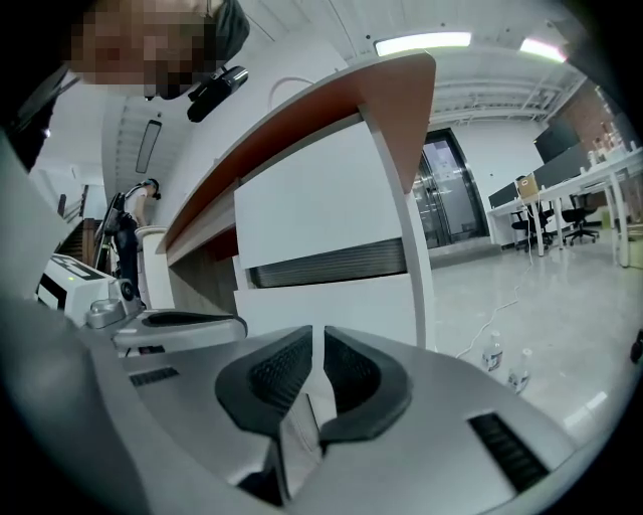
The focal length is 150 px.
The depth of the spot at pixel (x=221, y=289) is 27.7 inches.
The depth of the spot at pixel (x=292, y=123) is 5.5 inches.
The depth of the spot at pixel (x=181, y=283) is 20.8 inches.
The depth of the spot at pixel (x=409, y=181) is 14.0 inches.
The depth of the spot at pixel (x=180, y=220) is 11.9 inches.
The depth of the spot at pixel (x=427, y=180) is 97.3 inches.
